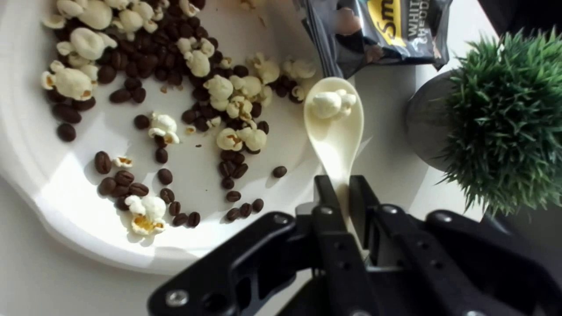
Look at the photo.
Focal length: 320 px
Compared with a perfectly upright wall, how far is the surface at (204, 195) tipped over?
Roughly 88°
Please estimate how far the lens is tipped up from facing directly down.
Roughly 30°
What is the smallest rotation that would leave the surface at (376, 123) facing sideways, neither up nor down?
Roughly 90°
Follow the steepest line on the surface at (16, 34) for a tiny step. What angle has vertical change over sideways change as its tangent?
Roughly 21°
